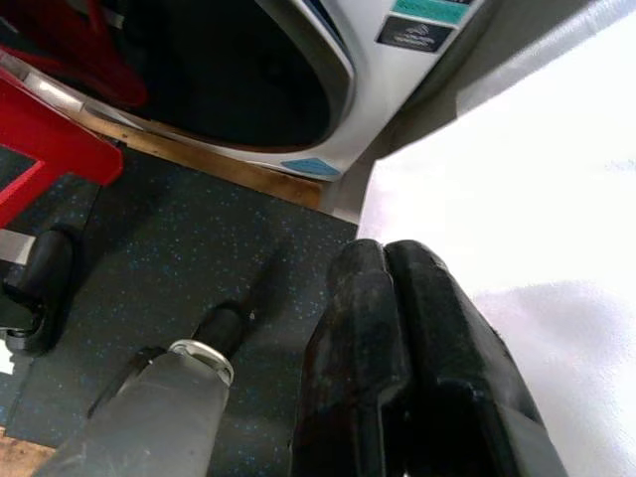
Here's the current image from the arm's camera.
### I'd like the distance from the camera to point 55,435.
a: 40.5 in b: 24.0 in c: 68.5 in
b

### Determine the distance from point 238,168 to point 275,187.
a: 2.0 in b: 3.0 in
b

### Checking: how far is point 329,209 from my camera right now?
a: 257.6 in b: 61.6 in c: 126.0 in d: 30.2 in
d

### I want to know how far point 329,209 is from point 55,435.
a: 22.6 in b: 42.5 in c: 80.1 in
a

### How far do you reckon point 191,289 is from point 7,323?
a: 9.3 in b: 44.9 in c: 20.4 in d: 4.2 in
a

### What's the depth of point 275,187 in this frame?
a: 210.0 in b: 56.1 in c: 29.0 in d: 108.6 in
c

### i need the depth for point 238,168
a: 51.8 in b: 28.7 in c: 15.9 in
b

